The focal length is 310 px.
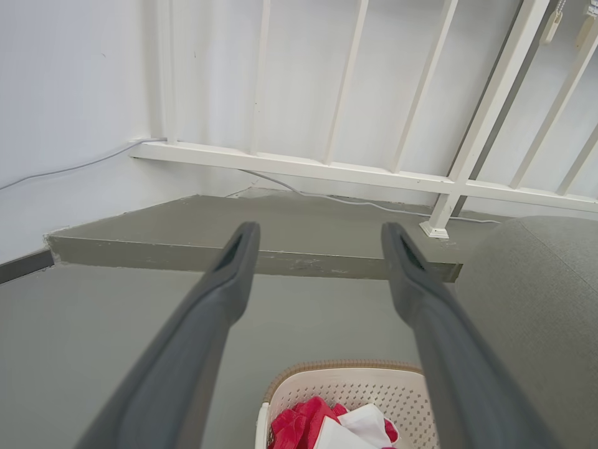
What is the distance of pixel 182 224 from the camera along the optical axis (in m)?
0.772

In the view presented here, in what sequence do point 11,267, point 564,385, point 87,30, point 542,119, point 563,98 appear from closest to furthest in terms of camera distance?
point 564,385, point 87,30, point 11,267, point 563,98, point 542,119

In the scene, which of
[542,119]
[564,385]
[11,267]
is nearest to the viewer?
[564,385]

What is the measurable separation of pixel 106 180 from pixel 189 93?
0.281 metres

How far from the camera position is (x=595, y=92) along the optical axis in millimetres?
810

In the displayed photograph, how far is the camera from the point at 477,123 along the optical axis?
769 millimetres

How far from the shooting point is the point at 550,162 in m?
0.924

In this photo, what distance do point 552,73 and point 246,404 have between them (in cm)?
116.5

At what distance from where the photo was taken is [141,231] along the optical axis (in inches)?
28.46

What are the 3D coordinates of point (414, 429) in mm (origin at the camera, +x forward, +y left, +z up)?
(459, -177, -315)

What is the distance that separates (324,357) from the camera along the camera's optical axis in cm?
60.5

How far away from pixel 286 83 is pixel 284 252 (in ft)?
1.664

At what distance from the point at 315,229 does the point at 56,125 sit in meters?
0.612

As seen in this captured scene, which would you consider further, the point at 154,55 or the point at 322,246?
the point at 322,246

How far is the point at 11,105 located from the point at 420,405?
82.4 cm

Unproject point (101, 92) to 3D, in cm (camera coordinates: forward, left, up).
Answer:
(59.3, 39.2, 26.2)

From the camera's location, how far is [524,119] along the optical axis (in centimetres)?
91.8

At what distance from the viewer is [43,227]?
638mm

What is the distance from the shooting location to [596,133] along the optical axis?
80.9 centimetres

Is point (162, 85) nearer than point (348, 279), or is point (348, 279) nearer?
point (162, 85)

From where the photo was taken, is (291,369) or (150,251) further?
(150,251)

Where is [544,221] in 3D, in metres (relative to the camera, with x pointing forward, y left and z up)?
(0.546, -0.464, 0.005)

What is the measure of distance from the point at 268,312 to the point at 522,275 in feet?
1.623
